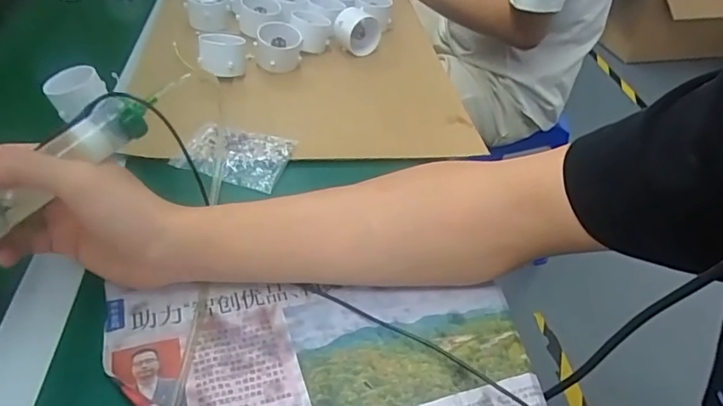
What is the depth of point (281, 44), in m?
0.60
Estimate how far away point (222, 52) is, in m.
0.57
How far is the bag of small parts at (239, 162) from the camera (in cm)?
49.0
